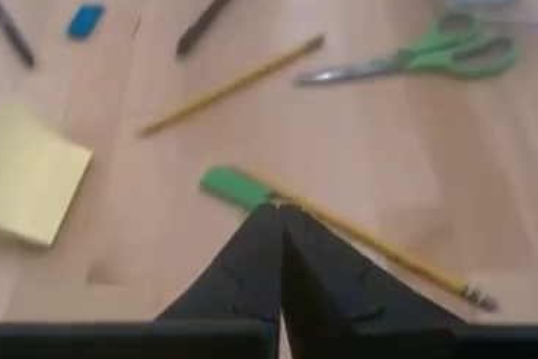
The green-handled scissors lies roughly 35.6 centimetres from the fingertips.
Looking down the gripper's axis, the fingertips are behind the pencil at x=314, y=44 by 33.0 centimetres.
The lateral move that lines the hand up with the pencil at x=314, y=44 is 6.0 centimetres to the right.
